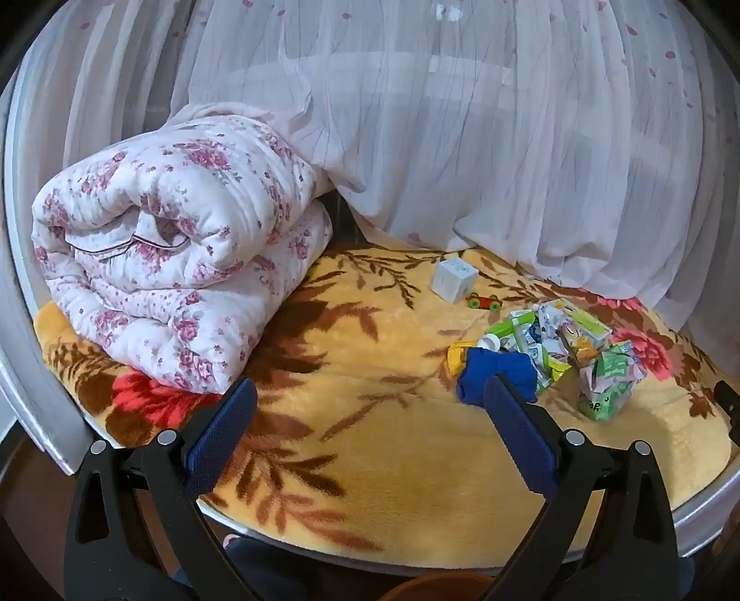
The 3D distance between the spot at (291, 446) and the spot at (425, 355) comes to 222mm.
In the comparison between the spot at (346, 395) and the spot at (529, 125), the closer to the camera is the spot at (346, 395).
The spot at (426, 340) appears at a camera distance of 409mm.
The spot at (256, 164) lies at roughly 314mm from the camera.
